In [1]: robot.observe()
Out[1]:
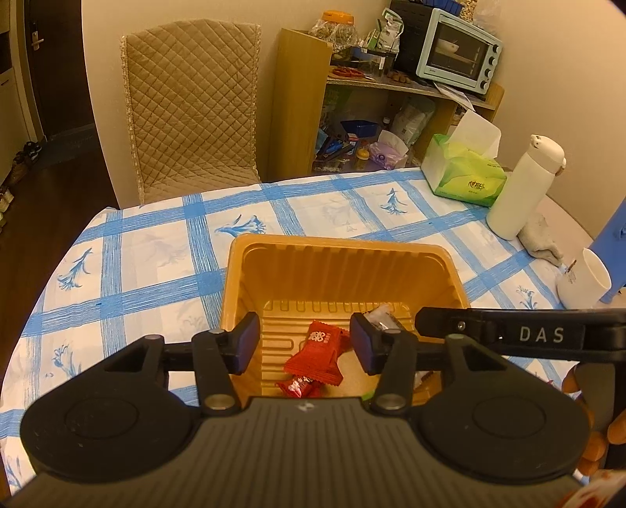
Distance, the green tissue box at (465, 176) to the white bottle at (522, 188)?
Around 10.3 cm.
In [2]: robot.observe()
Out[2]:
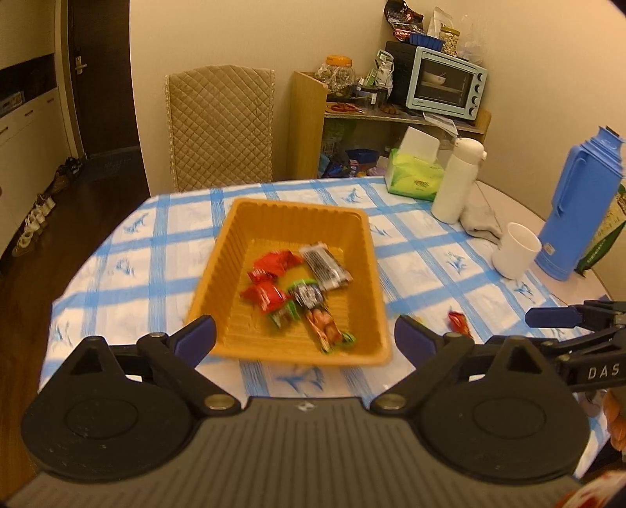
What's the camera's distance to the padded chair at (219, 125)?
104.9 cm.
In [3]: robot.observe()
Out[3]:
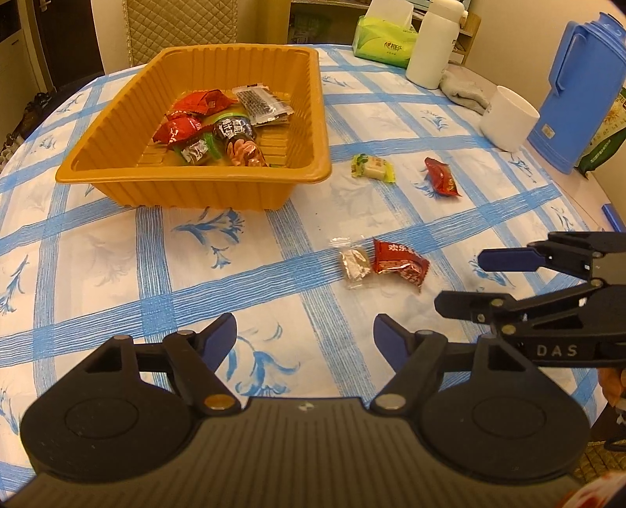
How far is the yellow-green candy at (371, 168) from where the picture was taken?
27.4 cm, roughly.
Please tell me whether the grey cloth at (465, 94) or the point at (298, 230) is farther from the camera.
It's the grey cloth at (465, 94).
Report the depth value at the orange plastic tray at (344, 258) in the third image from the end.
26.6 cm.
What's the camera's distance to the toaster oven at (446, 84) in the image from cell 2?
Somewhere near 109.9 cm.
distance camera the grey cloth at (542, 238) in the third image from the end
Approximately 39.1 cm.
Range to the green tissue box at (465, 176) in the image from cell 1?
42.6 cm or so.
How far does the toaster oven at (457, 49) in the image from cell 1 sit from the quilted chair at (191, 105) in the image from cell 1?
~103.9 cm
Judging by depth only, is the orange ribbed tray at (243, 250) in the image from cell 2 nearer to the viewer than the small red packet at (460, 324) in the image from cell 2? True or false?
false
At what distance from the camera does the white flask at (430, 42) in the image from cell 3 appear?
I'd say 37.9 cm.
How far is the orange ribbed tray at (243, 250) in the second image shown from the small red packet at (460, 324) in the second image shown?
34.5 cm
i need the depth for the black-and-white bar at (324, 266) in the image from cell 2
The depth is 42.2 cm.
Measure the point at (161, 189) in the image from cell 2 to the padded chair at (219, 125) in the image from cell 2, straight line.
Looks like 53.7 cm.
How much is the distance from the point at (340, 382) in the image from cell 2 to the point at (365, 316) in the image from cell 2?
Just about 8.4 cm.
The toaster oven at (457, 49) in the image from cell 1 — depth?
Depth: 85.9 cm.
